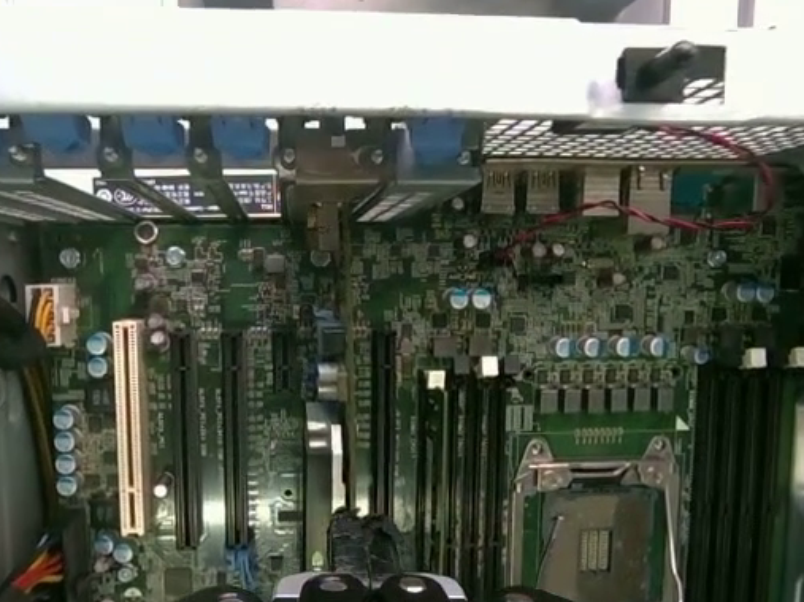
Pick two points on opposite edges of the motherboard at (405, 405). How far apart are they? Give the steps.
Physical span: about 27.4 cm
Edges: (54, 404), (696, 406)
Span in pixels = sqrt((696 - 54)^2 + (406 - 404)^2) = 642 px
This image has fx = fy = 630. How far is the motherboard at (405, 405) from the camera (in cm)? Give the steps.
Distance from the camera = focal length * physical span / span in pixels = 630 * 27.4 / 642 = 26.9 cm
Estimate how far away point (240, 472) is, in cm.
26.1
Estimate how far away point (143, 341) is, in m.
0.249
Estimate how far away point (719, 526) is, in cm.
27.4
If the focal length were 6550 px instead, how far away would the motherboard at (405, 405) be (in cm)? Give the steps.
Distance from the camera = focal length * physical span / span in pixels = 6550 * 27.4 / 642 = 279.5 cm
